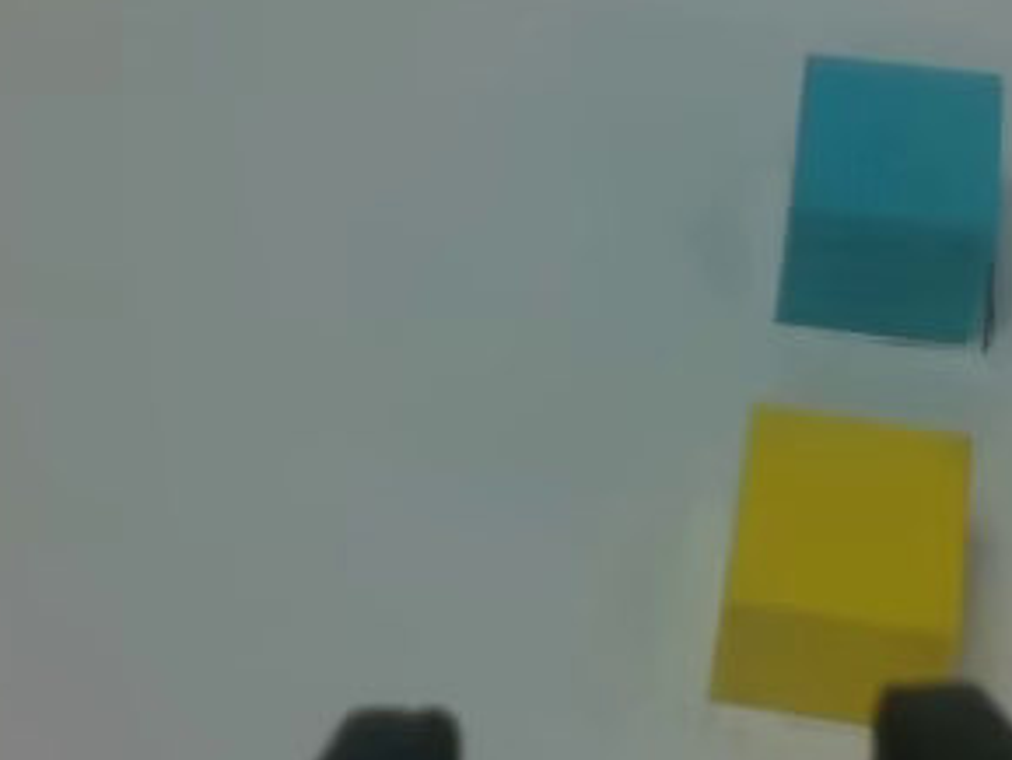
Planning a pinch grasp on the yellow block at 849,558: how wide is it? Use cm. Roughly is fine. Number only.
4
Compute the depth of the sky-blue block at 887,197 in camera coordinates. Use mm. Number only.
411
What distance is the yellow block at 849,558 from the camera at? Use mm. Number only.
364
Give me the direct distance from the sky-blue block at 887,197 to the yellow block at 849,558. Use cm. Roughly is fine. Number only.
8
